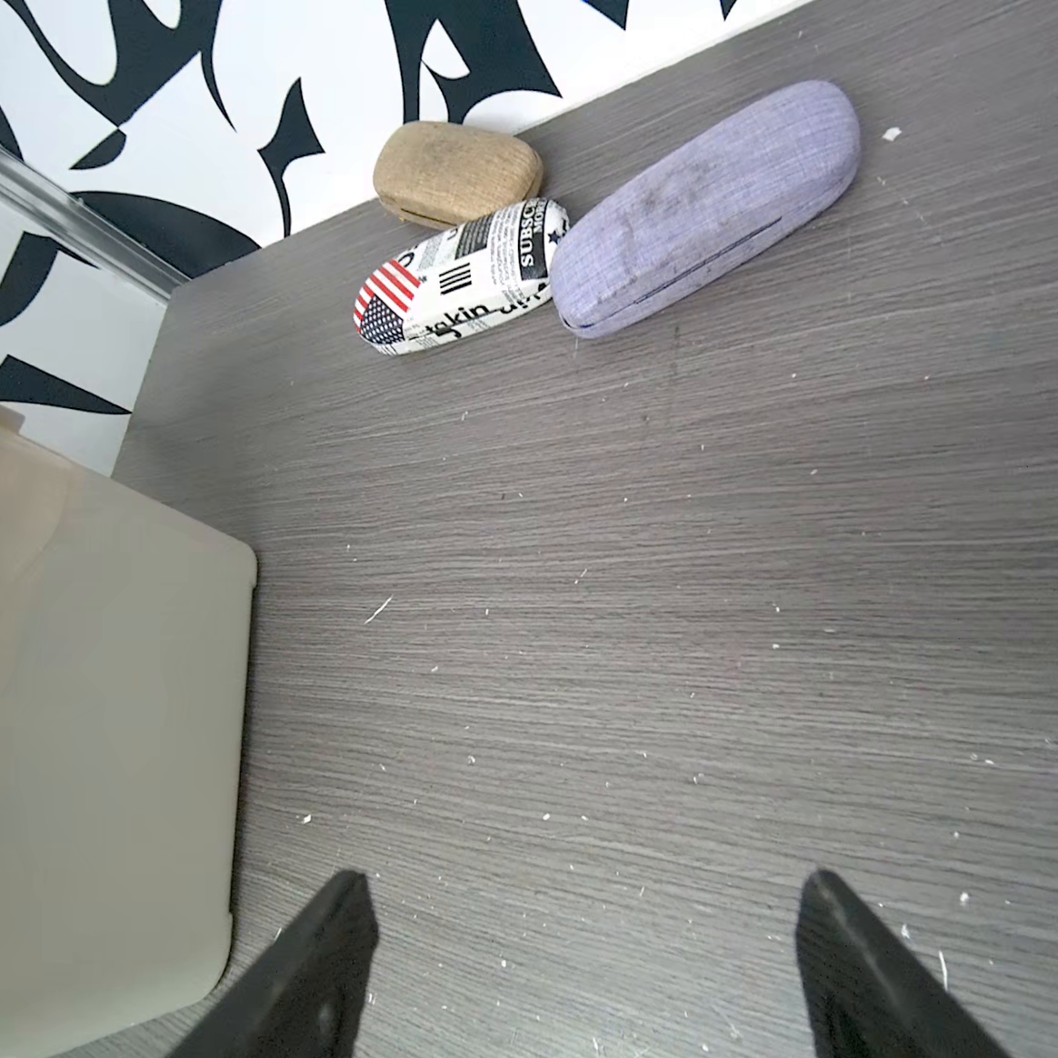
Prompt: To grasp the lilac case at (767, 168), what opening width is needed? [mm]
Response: Best guess: 61 mm.

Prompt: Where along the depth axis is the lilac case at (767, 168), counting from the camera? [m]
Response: It's roughly 0.278 m from the lens.

